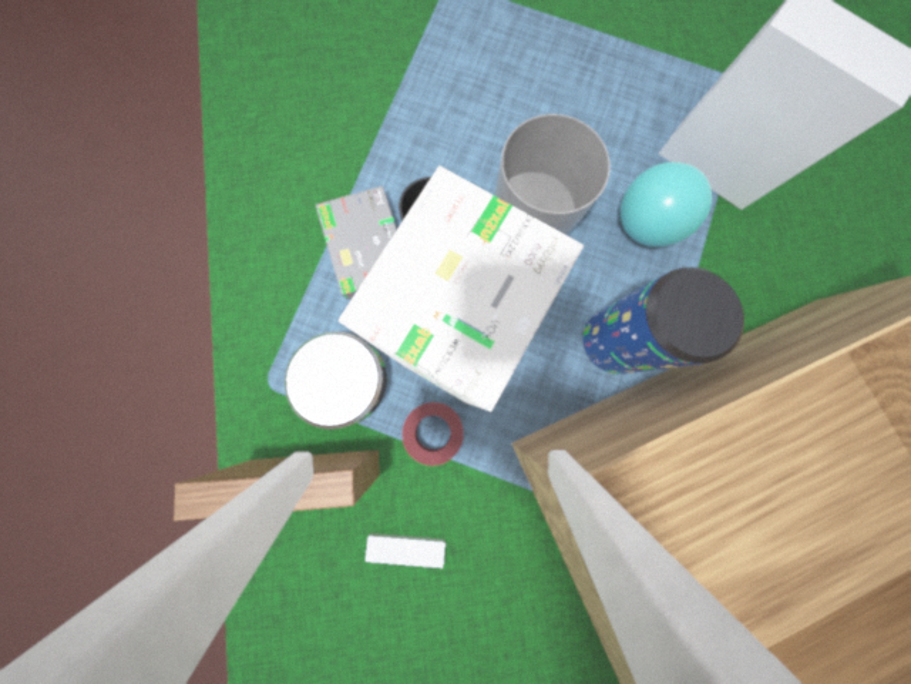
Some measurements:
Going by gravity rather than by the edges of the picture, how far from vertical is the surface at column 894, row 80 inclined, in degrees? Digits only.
90
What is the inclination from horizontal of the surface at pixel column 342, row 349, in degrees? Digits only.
0
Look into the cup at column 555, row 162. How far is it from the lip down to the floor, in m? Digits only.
0.074
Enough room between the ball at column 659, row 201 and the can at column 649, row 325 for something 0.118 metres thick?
Nope.
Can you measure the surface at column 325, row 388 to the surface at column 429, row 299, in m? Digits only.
0.206
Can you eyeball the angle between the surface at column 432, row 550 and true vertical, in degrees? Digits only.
90
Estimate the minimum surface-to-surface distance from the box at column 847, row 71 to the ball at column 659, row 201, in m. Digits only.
0.042
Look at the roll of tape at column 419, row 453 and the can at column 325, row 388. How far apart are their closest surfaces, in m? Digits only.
0.029
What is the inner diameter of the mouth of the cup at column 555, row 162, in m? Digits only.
0.088
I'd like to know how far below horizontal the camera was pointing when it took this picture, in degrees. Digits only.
81
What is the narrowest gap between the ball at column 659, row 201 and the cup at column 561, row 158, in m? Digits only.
0.034
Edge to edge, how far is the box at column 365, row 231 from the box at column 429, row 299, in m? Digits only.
0.039
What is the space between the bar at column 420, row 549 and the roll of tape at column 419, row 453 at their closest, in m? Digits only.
0.067
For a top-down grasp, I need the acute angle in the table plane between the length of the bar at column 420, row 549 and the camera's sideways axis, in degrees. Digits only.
5
